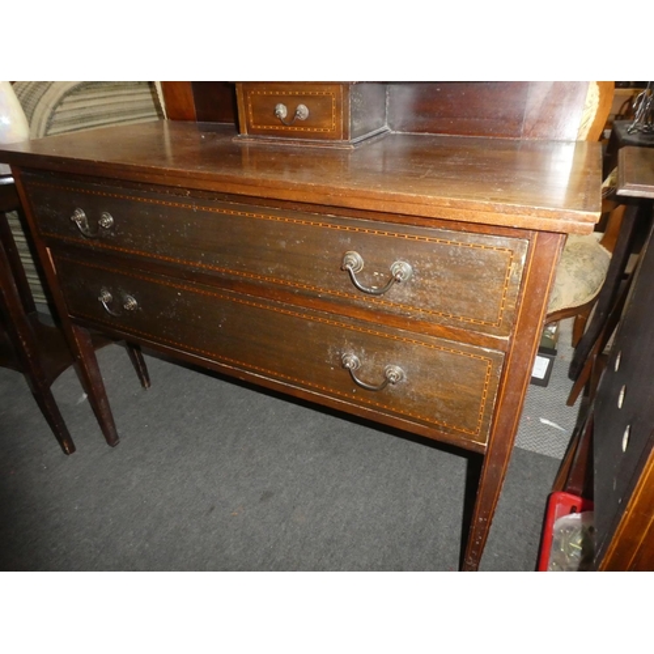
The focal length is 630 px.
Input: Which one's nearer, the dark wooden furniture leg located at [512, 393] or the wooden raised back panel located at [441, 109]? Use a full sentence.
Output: Of the two, the dark wooden furniture leg located at [512, 393] and the wooden raised back panel located at [441, 109], the one nearest the camera is the dark wooden furniture leg.
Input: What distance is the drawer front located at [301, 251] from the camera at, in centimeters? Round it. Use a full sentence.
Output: Relative to the camera, the drawer front located at [301, 251] sits at a depth of 107 centimeters.
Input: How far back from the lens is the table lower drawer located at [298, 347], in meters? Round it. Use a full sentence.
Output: Relative to the camera, the table lower drawer located at [298, 347] sits at a depth of 1.18 meters.
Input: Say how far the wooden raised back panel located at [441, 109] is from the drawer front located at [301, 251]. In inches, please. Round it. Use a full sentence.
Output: The distance from the wooden raised back panel located at [441, 109] to the drawer front located at [301, 251] is 20 inches.
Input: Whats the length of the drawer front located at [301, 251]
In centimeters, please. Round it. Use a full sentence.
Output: In real life, the drawer front located at [301, 251] is about 83 centimeters long.
